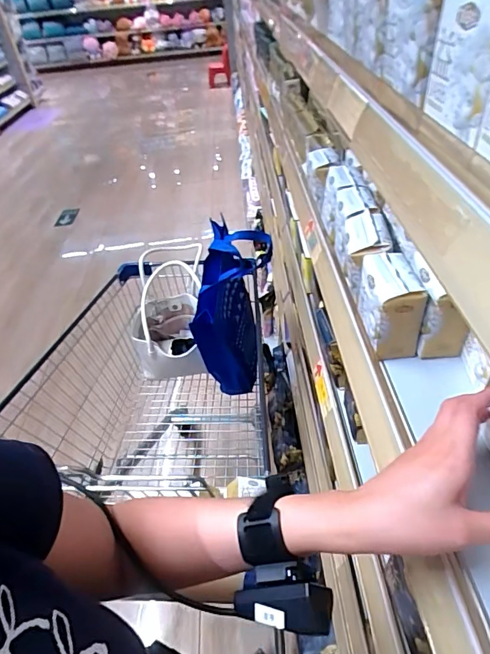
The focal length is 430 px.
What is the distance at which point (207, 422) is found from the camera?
47.94 inches

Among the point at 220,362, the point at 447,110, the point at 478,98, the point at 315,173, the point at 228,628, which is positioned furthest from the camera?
the point at 228,628

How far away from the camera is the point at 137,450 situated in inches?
46.66

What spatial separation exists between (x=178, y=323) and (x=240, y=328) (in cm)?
29.7

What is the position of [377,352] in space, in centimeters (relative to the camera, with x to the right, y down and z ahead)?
(14.1, 2.7, 45.4)

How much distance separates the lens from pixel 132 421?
4.097ft

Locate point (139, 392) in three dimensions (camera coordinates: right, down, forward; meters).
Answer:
(-0.313, 0.196, 1.300)

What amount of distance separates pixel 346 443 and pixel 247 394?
1.794 feet

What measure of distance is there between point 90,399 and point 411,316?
0.860m

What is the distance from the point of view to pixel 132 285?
1270 mm

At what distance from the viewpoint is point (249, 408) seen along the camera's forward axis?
1.224m

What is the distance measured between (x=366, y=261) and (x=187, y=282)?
83.6 centimetres

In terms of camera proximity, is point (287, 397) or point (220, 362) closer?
point (220, 362)

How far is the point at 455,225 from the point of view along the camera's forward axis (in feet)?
0.735

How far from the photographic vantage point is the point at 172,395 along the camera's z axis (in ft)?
4.235

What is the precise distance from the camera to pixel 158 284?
126.3 cm

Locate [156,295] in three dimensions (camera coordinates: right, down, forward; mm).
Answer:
(-260, -93, 1273)

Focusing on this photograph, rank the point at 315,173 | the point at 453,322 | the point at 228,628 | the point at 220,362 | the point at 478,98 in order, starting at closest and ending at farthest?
1. the point at 478,98
2. the point at 453,322
3. the point at 315,173
4. the point at 220,362
5. the point at 228,628

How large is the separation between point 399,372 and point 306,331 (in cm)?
67.5

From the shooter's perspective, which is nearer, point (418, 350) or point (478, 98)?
point (478, 98)

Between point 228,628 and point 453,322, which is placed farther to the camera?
point 228,628

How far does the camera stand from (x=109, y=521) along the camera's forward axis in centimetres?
35.8

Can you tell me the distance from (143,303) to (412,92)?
3.333ft
